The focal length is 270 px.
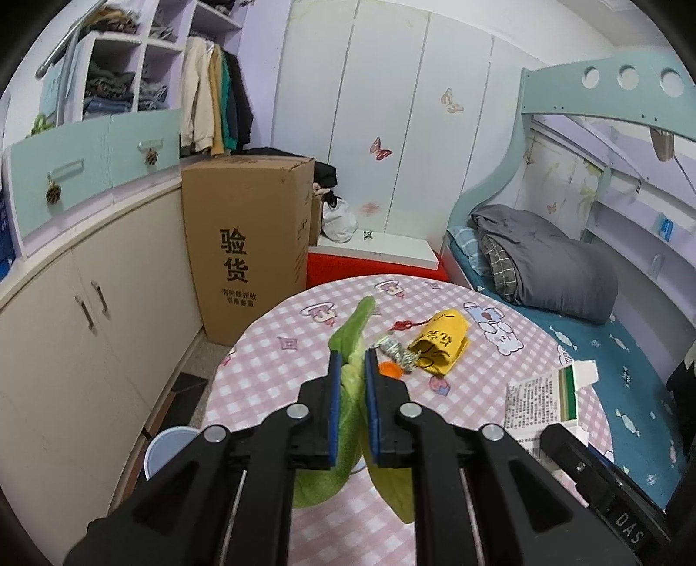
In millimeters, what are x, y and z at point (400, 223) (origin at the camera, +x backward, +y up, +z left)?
(-1553, 406, -305)

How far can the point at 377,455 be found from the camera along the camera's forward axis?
0.216 feet

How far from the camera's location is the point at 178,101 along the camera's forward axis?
2.241 ft

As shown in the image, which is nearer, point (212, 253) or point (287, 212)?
point (287, 212)

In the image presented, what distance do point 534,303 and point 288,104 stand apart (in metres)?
1.584

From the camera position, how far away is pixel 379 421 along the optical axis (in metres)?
0.076

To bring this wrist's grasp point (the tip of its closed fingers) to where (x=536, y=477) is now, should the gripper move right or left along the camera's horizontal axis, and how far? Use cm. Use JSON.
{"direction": "right", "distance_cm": 5.0}

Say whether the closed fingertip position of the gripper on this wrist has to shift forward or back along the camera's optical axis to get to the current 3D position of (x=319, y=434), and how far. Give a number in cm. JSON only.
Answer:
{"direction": "back", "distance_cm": 5.7}

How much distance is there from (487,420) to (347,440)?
24.3 cm

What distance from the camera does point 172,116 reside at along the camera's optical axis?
0.674m

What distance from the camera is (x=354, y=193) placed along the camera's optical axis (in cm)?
147.1

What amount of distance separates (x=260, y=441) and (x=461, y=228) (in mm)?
1600

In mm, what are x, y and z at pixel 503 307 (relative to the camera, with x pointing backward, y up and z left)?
(-466, -32, -303)

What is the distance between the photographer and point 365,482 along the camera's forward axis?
0.192 m

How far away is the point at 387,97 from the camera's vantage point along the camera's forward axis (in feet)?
3.784

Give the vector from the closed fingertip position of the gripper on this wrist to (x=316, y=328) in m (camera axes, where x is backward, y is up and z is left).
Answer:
(-0.229, -0.016, 0.045)

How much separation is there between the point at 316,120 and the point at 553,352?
4.789 ft

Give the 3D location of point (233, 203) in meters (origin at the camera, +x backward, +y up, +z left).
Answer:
(-0.802, 0.292, 0.390)

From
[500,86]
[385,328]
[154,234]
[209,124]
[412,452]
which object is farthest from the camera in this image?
[500,86]

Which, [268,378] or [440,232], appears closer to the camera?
[268,378]

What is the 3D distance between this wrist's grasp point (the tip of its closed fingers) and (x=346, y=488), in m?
0.147

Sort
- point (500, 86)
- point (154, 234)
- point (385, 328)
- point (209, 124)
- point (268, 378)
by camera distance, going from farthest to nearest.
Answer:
point (500, 86) → point (209, 124) → point (154, 234) → point (385, 328) → point (268, 378)

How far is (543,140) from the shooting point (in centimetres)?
114.0

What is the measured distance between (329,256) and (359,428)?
1.245 meters

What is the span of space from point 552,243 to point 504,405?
3.853 ft

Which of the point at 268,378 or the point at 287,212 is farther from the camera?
the point at 287,212

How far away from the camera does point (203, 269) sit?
3.132 feet
